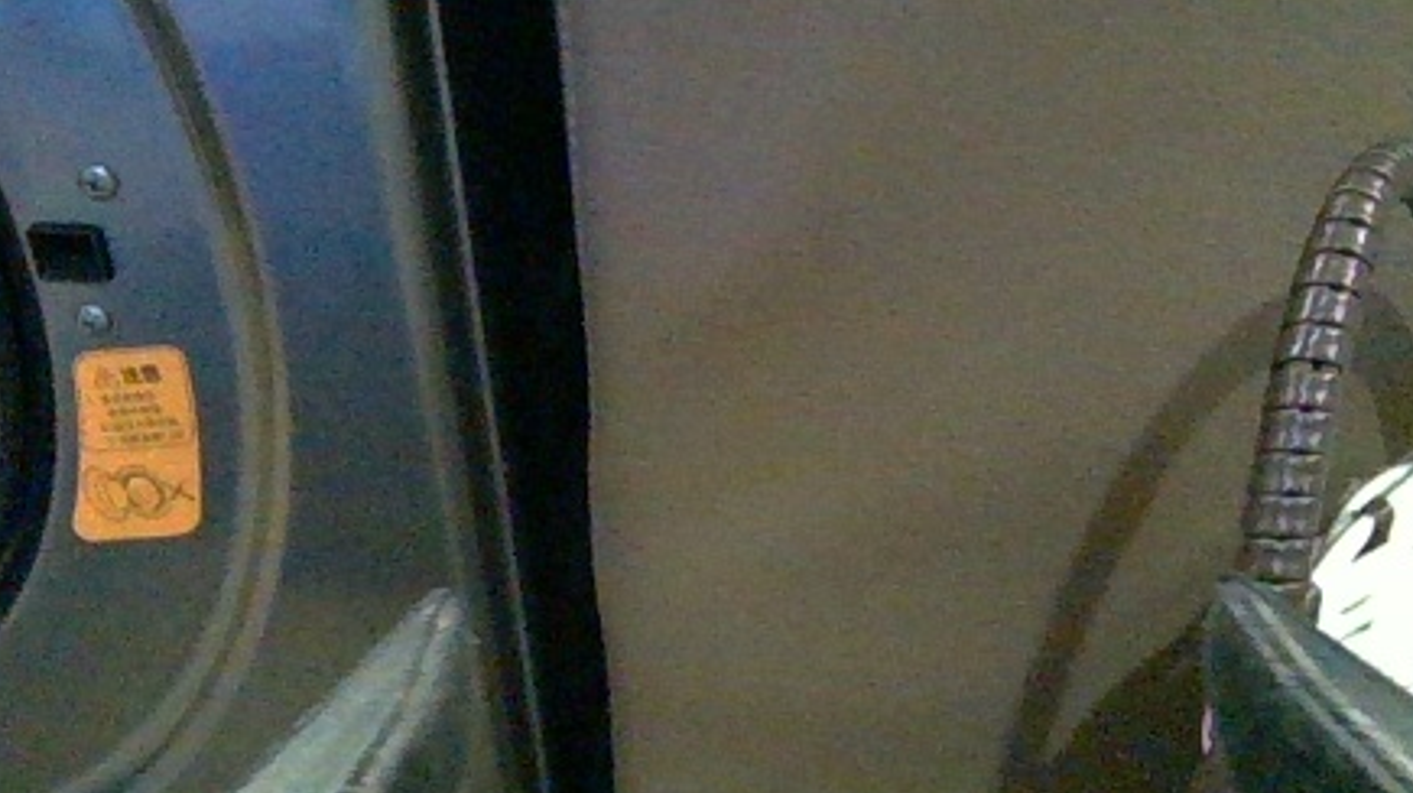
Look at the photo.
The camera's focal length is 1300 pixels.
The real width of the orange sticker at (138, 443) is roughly 0.032 meters.
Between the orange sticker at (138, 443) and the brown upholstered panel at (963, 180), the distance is 0.211 meters.
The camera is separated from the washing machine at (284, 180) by 0.284 meters.
